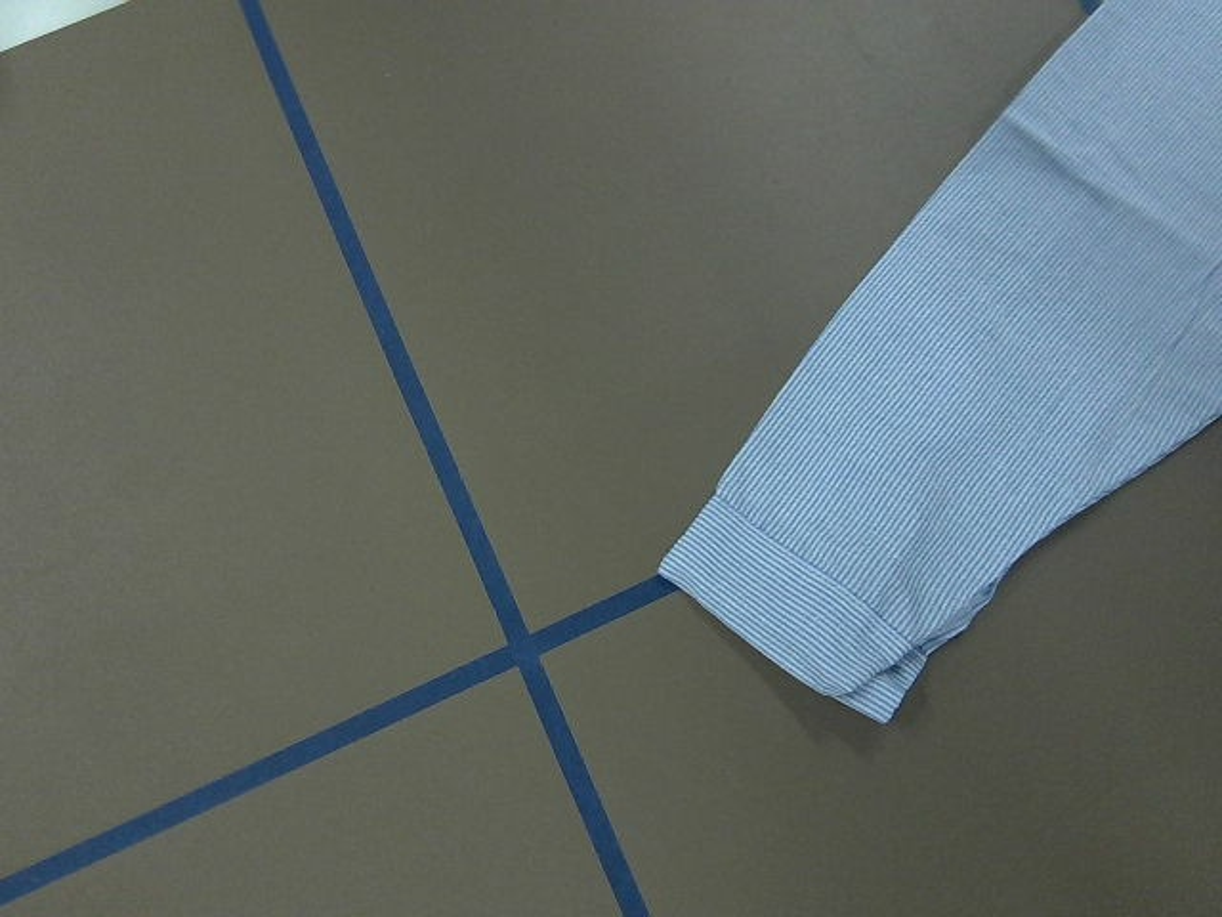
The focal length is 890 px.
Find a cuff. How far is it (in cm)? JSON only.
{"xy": [757, 587], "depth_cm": 38.8}
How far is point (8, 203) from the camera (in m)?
0.444
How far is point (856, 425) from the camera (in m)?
0.407
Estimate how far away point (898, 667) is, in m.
0.384
